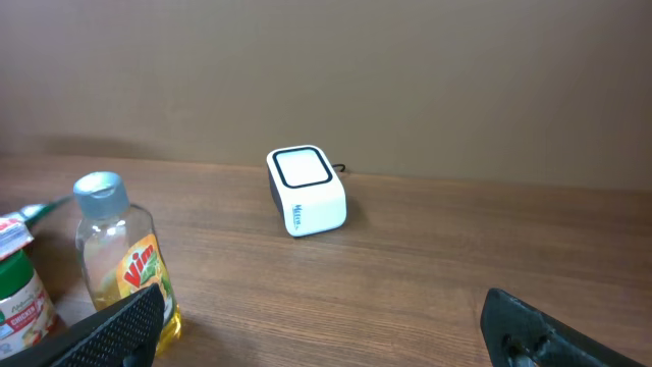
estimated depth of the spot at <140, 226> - 25.5 cm.
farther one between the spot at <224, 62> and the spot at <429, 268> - The spot at <224, 62>.
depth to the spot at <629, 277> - 36.5 cm.
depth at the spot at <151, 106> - 66.8 cm.
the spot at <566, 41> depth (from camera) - 47.2 cm.
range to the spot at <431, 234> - 44.7 cm.
